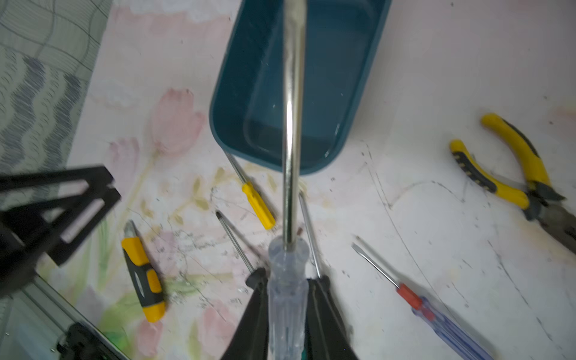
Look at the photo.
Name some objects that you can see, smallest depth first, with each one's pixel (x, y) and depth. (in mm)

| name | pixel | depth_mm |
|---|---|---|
| yellow screwdriver | [261, 210] | 266 |
| yellow utility knife | [146, 282] | 309 |

